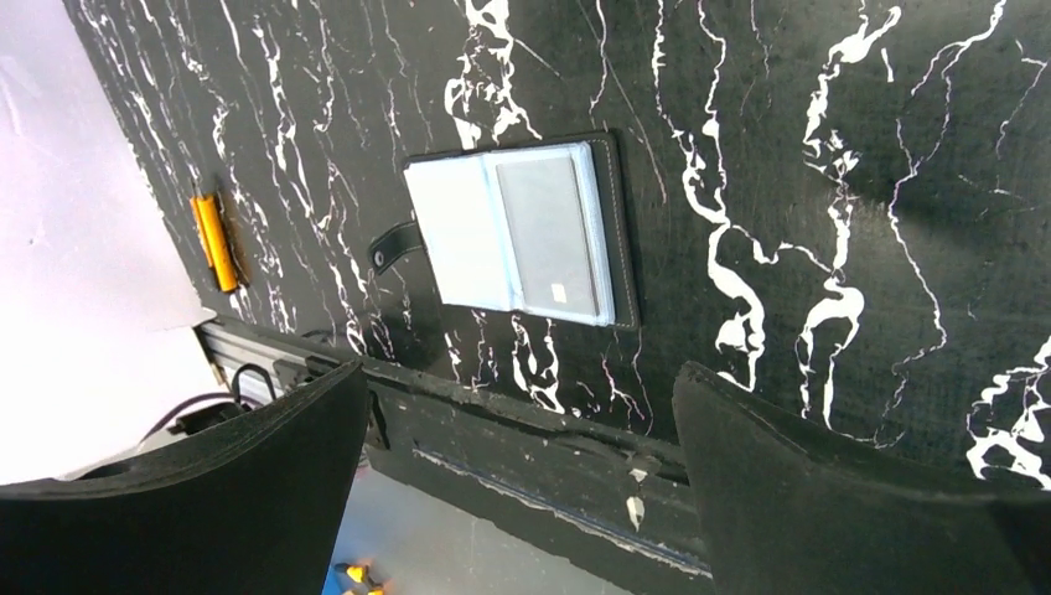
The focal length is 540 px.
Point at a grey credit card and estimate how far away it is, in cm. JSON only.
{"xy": [538, 182], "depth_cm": 27.8}
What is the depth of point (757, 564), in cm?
9.4
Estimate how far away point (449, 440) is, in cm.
47.4
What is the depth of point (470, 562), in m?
0.541
